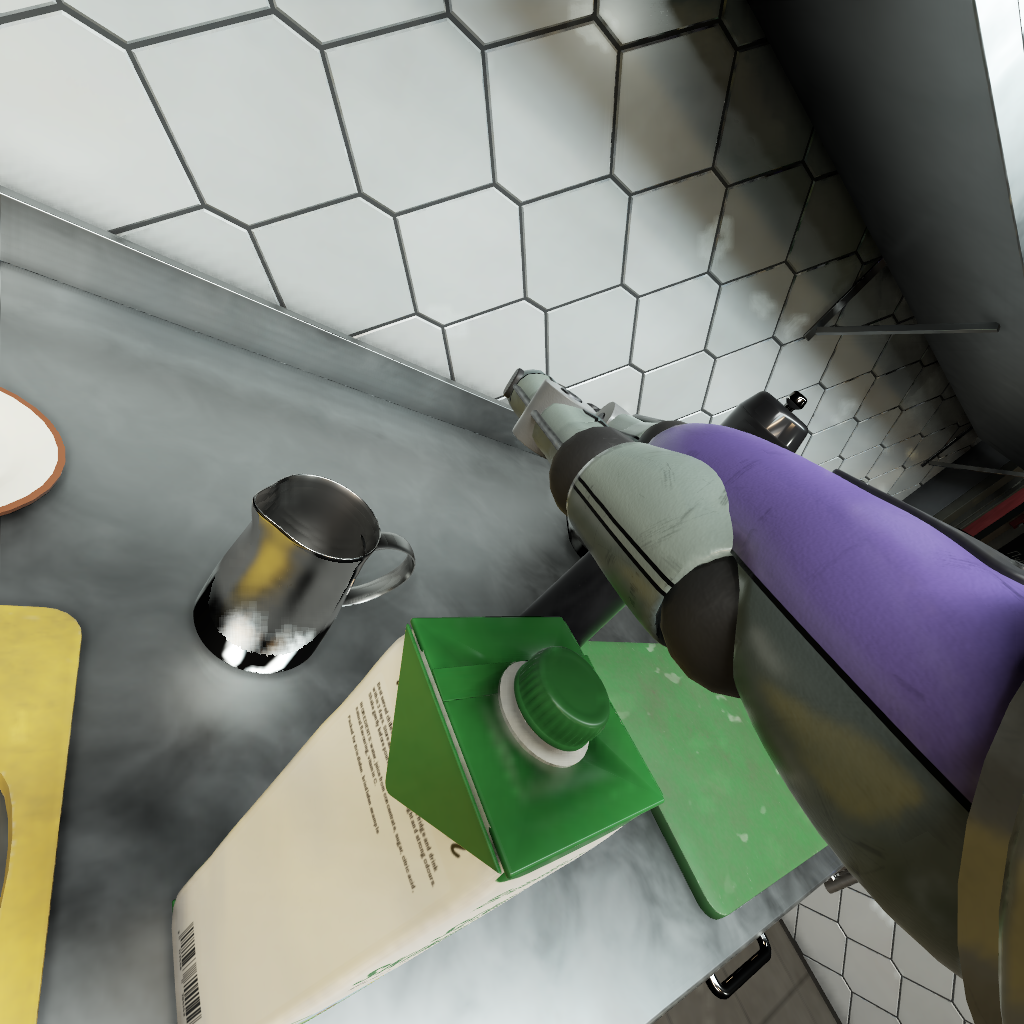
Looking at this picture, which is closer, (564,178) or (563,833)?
(563,833)

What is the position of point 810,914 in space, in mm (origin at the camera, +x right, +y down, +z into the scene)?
(986, 1329, 1789)

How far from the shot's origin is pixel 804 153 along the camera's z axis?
2.353 ft

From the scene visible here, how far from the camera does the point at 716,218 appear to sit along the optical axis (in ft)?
2.42

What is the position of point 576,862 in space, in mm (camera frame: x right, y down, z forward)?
(47, 258, 398)

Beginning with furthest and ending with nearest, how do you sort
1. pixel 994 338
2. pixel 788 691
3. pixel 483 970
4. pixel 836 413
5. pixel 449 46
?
pixel 836 413 > pixel 994 338 > pixel 449 46 > pixel 483 970 > pixel 788 691

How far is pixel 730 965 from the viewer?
1.57 metres

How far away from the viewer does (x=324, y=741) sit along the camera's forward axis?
172 millimetres

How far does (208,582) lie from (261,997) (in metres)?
0.23

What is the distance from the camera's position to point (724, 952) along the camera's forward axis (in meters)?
0.42

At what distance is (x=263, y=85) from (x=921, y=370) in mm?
1392

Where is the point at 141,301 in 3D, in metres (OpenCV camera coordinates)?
(-0.366, -0.208, 0.535)

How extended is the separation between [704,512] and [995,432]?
1834 mm

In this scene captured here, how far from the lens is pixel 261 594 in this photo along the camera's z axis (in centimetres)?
31.8

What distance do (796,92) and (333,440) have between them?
0.68 metres

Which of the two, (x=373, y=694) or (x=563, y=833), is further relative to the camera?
(x=373, y=694)

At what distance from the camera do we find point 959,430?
157.2 centimetres

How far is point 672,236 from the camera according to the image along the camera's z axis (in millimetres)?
731

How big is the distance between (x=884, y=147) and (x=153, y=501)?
2.665 ft

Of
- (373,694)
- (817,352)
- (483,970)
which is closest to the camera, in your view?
(373,694)

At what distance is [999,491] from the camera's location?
1701mm

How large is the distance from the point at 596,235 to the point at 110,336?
0.55 metres

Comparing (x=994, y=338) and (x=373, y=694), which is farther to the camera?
(x=994, y=338)
